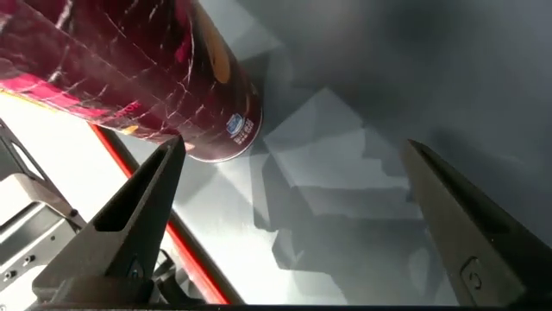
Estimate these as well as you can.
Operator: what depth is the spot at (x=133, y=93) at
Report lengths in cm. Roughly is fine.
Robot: Roughly 10 cm.
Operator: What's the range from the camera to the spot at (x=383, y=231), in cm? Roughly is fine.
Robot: The spot at (x=383, y=231) sits about 18 cm away.
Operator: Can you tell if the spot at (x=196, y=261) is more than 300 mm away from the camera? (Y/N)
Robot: N
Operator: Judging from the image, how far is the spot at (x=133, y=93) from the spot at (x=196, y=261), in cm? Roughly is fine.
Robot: Looks like 14 cm.
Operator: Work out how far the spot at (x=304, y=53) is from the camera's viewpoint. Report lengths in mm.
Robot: About 215 mm from the camera.
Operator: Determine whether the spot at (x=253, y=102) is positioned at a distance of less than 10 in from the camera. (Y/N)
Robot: Y
